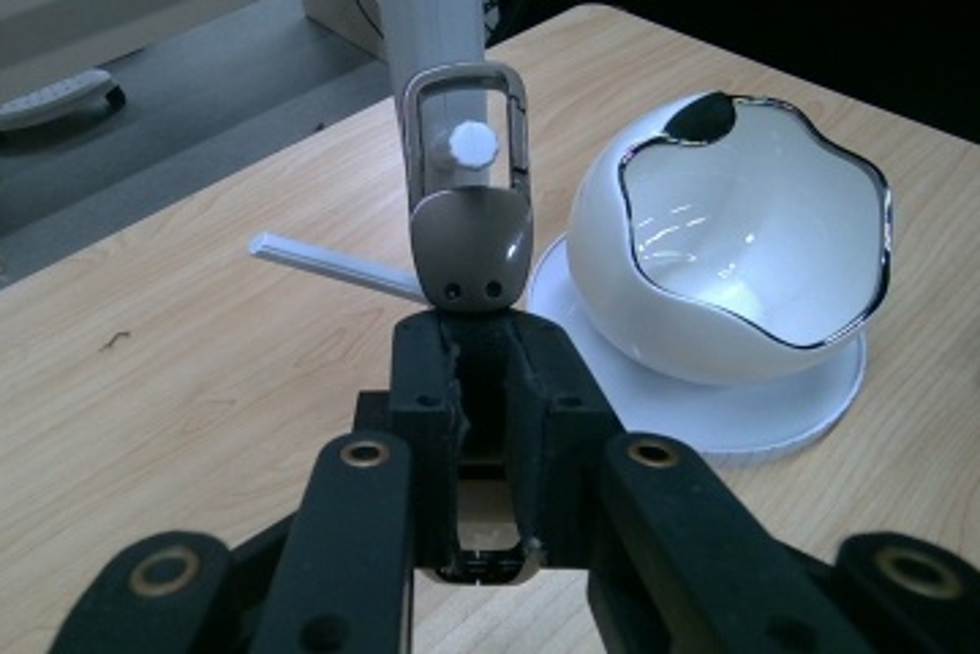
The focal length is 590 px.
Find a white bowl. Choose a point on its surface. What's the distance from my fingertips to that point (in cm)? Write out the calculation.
Where the fingertips would meet: at (464, 366), depth ≈ 11.4 cm
White bowl: at (728, 238), depth ≈ 30.9 cm
Forward = object depth - fingertip depth = 30.9 - 11.4 = 19.5 cm
Right of the fingertips ≈ 15.5 cm
Down from the fingertips ≈ -5.4 cm
Total distance = √(forward² + right² + down²) = √(19.5² + 15.5² + (-5.4)²) = 25.5 cm
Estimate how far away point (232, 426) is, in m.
0.314
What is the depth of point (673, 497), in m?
0.064
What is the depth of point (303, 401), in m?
0.319
